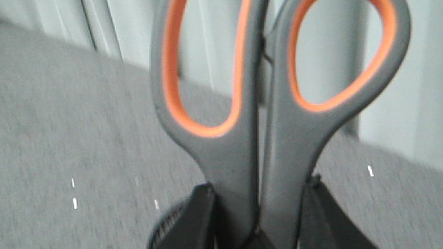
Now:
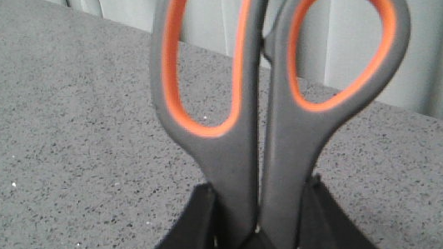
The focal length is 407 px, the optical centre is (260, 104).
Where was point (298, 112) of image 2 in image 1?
moved
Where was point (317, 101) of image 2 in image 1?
hidden
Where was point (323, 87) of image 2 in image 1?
hidden
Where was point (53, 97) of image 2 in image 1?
[90, 120]
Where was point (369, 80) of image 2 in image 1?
moved
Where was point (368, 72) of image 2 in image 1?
moved
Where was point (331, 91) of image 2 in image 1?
hidden
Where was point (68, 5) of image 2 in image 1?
[95, 48]
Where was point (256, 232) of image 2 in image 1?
moved
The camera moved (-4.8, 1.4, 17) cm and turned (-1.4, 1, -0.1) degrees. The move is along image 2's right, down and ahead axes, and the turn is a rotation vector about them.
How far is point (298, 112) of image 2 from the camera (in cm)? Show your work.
In image 1: it moved, so can't triangulate
Depth by eye ≈ 12.4 cm
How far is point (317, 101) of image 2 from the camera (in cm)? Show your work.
In image 1: hidden, so can't triangulate
Depth by eye ≈ 37.8 cm
